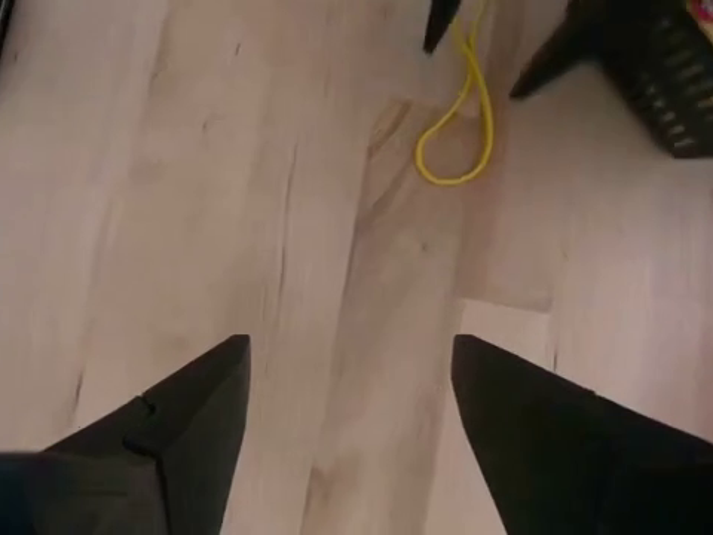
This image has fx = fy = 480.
In tool terms, how much left/right and up/down until the tool tip points at the black basket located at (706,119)?
0.156 m to the right / 0.044 m up
Measured only along the gripper's pointing direction, how far away from the fingertips is the black basket?
~0.117 m
